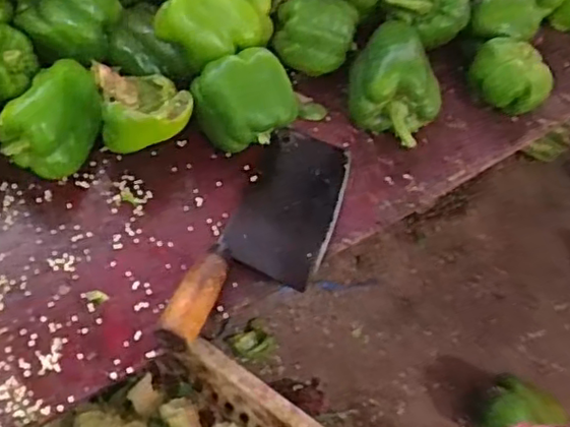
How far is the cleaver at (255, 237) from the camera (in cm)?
59.3
